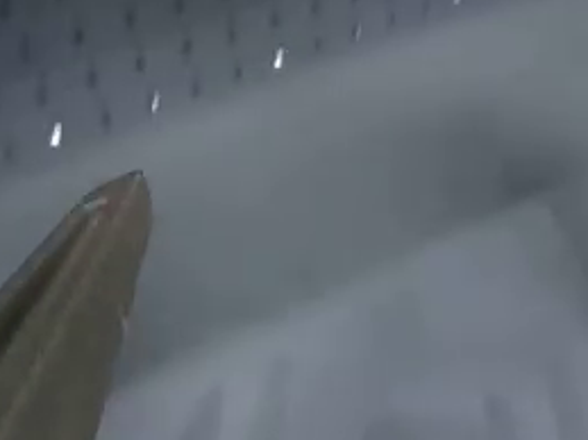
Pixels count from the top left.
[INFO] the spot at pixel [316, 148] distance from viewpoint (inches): 16
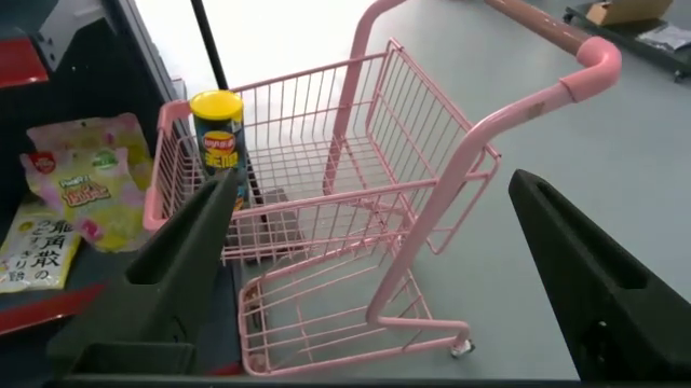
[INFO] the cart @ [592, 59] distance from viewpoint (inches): 16
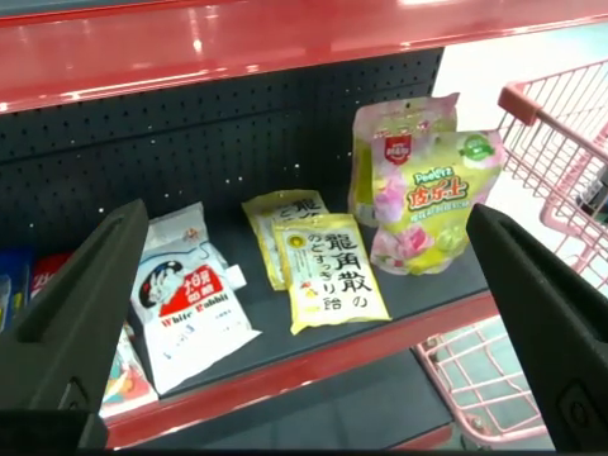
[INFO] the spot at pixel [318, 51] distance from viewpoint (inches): 9
